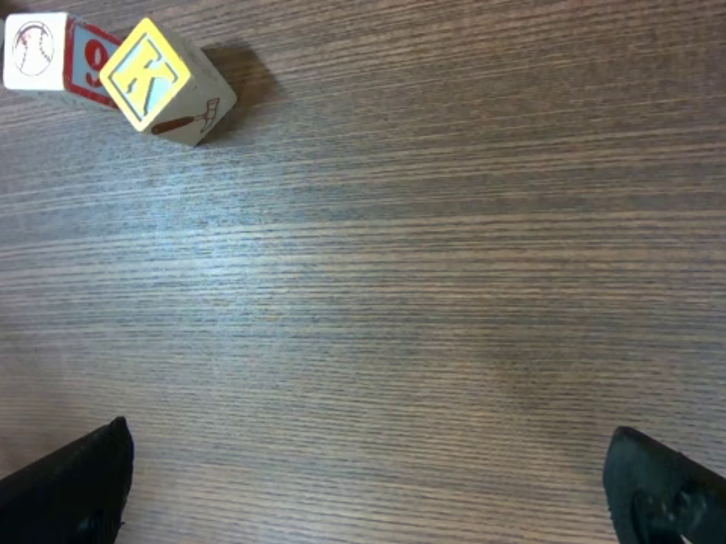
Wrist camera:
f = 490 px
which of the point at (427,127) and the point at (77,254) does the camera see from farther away the point at (77,254)
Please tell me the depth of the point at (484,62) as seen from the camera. 16.8 cm
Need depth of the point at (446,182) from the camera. 17.5 cm
